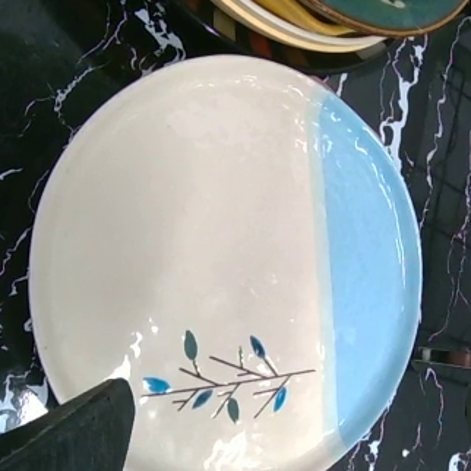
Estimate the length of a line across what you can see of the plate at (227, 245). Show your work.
True size ≈ 20.7 cm
Opposite edges: (87, 121), (364, 433)
Size in pixels = √((364 − 87)² + (433 − 121)²) = 417 px
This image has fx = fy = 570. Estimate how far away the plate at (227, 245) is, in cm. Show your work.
Depth = focal length × true size / size in pixels = 570 × 20.7 / 417 = 28.3 cm
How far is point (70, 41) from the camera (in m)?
0.251
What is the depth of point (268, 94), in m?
0.269
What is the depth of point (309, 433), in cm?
30.1
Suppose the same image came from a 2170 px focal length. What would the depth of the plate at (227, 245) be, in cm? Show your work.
Depth = focal length × true size / size in pixels = 2170 × 20.7 / 417 = 107.7 cm
